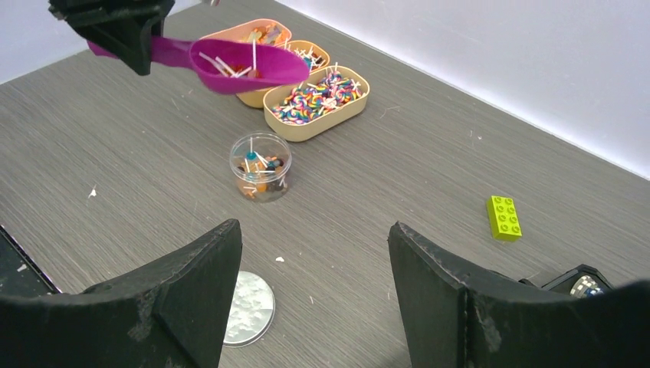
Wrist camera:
Is the yellow-green brick at (502, 212) still farther away than 0.4 metres along the line the tool tip is pointing?
Answer: no
For alignment with the yellow-green brick at (502, 212), would you move the gripper left or right?
Answer: right
how far in front of the tool tip is the scoop at (283, 69), along the approach
Answer: 0.232 metres
Compute the lateral displacement of the scoop at (283, 69) from the center of the fingertips.
Answer: left by 0.035 metres
